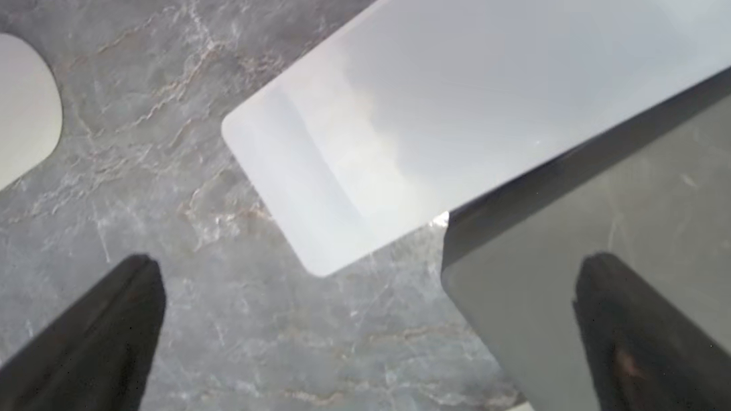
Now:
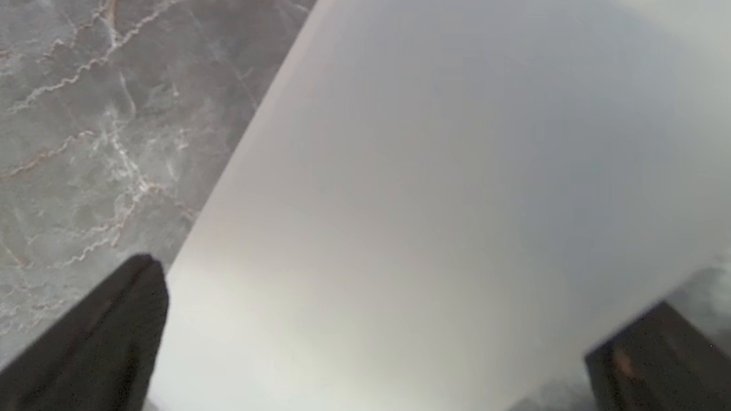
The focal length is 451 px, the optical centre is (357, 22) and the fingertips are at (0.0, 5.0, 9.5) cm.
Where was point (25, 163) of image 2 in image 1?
[112, 40]
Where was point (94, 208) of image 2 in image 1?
[166, 70]
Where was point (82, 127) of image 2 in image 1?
[166, 3]
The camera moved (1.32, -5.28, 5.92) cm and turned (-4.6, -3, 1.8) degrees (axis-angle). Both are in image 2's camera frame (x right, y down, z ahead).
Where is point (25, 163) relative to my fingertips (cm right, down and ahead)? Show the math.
Match in image 1: (112, 40)
Lens distortion: small
Corrected for the turn = (112, 40) rotated by (4.6, 3, -1.8) degrees = (142, 11)
Shift in y = 11 - 163 = -152 px
Pixels from centre = 11 - 22 = -11 px
Depth = (focal length * move down - pixels from centre * move ahead) / shift = (451 * (-5.28) - (-11) * 5.92) / (-152) = (-2381.28 - (-65.12)) / (-152) = -2316.16 / (-152) = 15.2 cm
Right of the camera ~ -11.2 cm
Down from the camera ~ 4.4 cm
From the fingertips = (right, down, depth) - fingertips = (-11.2, 4.4, 15.2) - (0.0, 5.0, 9.5) = (-11.2, -0.6, 5.7) cm
Would closing now pinch that exact spot? no
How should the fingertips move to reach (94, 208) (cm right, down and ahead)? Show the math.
Match in image 1: (166, 70)
Lens distortion: small
Corrected for the turn = (166, 70) rotated by (4.6, 3, -1.8) degrees = (195, 38)
Shift in y = 38 - 208 = -170 px
Pixels from centre = 38 - 22 = 16 px
Depth = (focal length * move down - pixels from centre * move ahead) / shift = (451 * (-5.28) - 16 * 5.92) / (-170) = (-2381.28 - 94.72) / (-170) = -2476 / (-170) = 14.6 cm
Right of the camera ~ -8.6 cm
Down from the camera ~ 5.6 cm
From the fingertips = (right, down, depth) - fingertips = (-8.6, 5.6, 14.6) - (0.0, 5.0, 9.5) = (-8.6, 0.6, 5.1) cm
Would closing now pinch that exact spot? no
